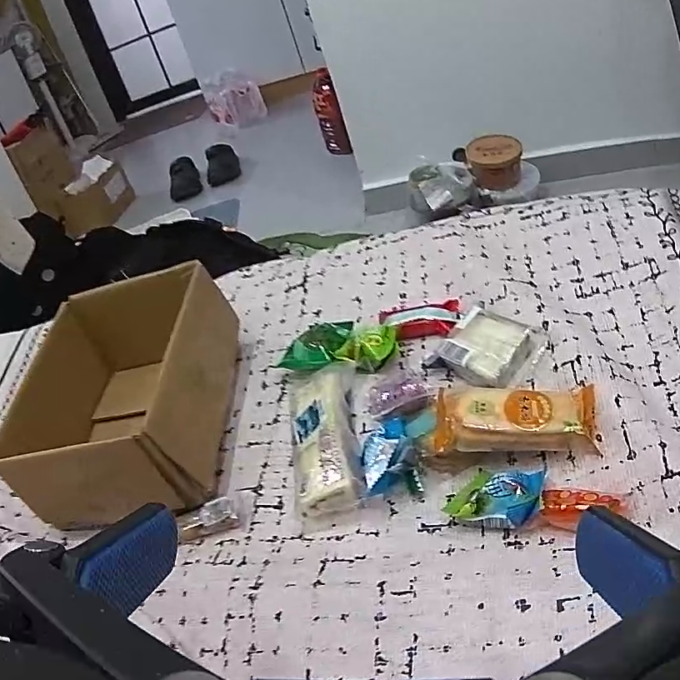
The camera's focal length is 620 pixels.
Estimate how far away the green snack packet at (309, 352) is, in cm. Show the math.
True size ≈ 6.7 cm
Endpoints: (285, 369), (353, 324)
Size in pixels = √((353 − 285)² + (369 − 324)²) = 82 px
Distance = focal length × true size ÷ size in pixels = 620 × 6.7 ÷ 82 = 50.7 cm
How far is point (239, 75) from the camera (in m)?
2.374
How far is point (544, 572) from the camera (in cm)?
32.2
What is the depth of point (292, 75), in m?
2.491
